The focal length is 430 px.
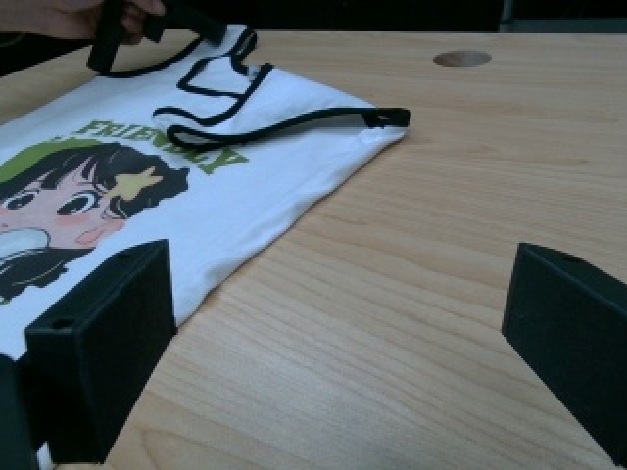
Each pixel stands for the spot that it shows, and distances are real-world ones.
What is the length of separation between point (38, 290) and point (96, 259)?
2.9cm

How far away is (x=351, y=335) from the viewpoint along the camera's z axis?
0.158 meters

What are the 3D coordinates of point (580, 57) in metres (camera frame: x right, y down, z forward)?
(0.219, -0.146, 0.354)

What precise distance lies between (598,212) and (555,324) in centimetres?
14.2

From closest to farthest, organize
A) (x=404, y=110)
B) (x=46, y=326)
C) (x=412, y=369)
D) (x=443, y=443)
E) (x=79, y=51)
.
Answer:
1. (x=46, y=326)
2. (x=443, y=443)
3. (x=412, y=369)
4. (x=404, y=110)
5. (x=79, y=51)

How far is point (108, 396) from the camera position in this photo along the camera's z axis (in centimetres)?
6.7

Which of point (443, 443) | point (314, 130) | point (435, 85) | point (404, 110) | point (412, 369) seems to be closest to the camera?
point (443, 443)

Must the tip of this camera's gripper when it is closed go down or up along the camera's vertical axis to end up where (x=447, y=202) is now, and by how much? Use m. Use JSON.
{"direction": "up", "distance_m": 0.023}

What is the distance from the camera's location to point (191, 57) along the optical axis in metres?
0.486

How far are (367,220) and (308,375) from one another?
9.1 centimetres

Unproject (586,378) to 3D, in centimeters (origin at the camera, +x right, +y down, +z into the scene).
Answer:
(4.9, 2.6, 7.8)

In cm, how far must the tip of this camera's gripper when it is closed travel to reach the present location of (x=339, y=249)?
8.5

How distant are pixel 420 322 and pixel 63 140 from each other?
0.314m

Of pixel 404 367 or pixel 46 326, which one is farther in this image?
pixel 404 367

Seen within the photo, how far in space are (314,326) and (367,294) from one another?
0.085 feet

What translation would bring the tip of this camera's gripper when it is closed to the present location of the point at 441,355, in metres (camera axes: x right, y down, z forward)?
(0.039, 0.035, 0.035)

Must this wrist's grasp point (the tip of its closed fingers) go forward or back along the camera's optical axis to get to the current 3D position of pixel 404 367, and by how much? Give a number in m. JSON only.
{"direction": "forward", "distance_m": 0.033}

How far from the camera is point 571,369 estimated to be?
0.081m

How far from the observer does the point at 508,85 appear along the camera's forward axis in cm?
32.6

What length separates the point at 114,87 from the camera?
43.1 centimetres

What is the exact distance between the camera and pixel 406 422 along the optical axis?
5.13 inches

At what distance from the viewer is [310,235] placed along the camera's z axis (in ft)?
0.680

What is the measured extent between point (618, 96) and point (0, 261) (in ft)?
1.276

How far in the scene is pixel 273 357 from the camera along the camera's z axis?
0.505ft

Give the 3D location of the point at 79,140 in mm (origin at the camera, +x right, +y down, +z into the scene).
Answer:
(-185, -75, 329)

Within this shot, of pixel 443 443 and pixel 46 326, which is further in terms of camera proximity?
pixel 443 443

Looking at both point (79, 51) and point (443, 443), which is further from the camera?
point (79, 51)
